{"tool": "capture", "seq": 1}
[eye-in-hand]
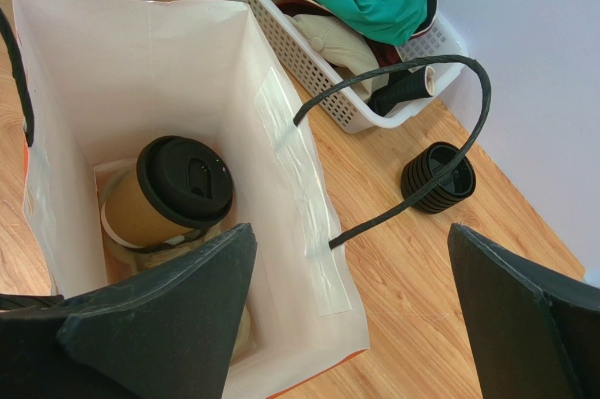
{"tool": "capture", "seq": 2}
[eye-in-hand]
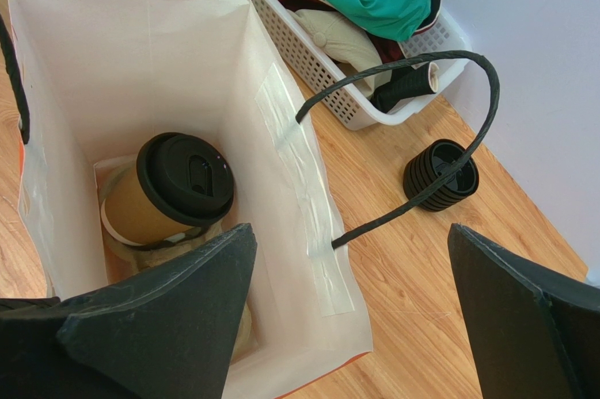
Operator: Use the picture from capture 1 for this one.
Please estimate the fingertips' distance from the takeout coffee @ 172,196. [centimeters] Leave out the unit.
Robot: 21.1
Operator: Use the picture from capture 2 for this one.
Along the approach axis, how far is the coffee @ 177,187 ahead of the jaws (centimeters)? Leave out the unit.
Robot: 10.8
